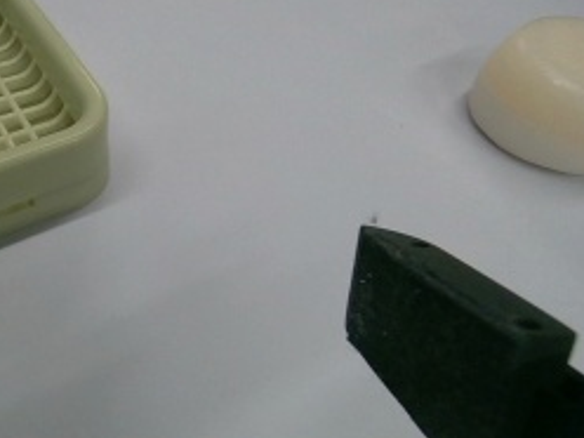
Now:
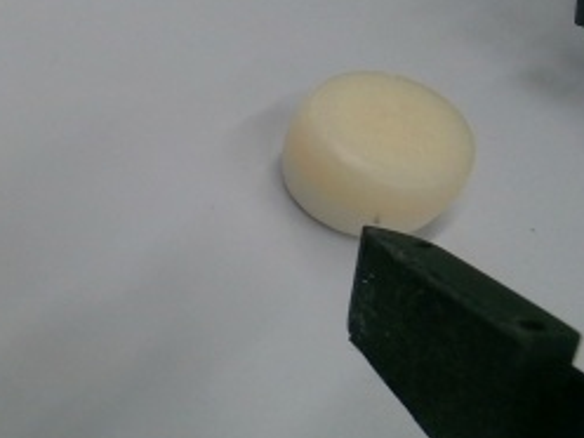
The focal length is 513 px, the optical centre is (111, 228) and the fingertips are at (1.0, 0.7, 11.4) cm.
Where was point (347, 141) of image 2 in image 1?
[560, 68]
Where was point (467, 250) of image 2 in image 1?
out of view
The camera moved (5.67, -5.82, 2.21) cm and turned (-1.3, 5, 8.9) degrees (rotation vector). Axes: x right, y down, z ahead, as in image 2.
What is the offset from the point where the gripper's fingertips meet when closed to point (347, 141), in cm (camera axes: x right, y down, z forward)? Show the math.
Same point in image 1: (560, 68)
Lens distortion: small
Corrected for the turn = (560, 68) rotated by (1.3, -5, -8.9) degrees = (461, 6)
Parallax in y = 6 − 141 = -135 px
Pixels from centre = 6 − 228 = -222 px
Depth = (focal length × move down − pixels from centre × move ahead) / parallax = (513 × (-5.82) − (-222) × 2.21) / (-135) = (-2985.66 − (-490.62)) / (-135) = -2495.04 / (-135) = 18.5 cm
Right of the camera = (x − centre x) × depth / focal length = (347 − 111) × 18.5 / 513 = 8.5 cm
Down from the camera = (y − centre y) × depth / focal length = (141 − 228) × 18.5 / 513 = -3.1 cm
From the fingertips = (right, down, depth) − fingertips = (8.5, -3.1, 18.5) − (1.0, 0.7, 11.4) = (7.5, -3.8, 7.1) cm
Between the fingers? no
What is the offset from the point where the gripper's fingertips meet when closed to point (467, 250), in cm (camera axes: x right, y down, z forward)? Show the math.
Same point in image 1: out of view, so can't triangulate
Depth ≈ 20.0 cm
Right of the camera = (x − centre x) × depth / focal length = (467 − 111) × 20.0 / 513 = 13.9 cm
Down from the camera = (y − centre y) × depth / focal length = (250 − 228) × 20.0 / 513 = 0.9 cm
From the fingertips = (right, down, depth) − fingertips = (13.9, 0.9, 20.0) − (1.0, 0.7, 11.4) = (12.9, 0.2, 8.6) cm
Between the fingers? no
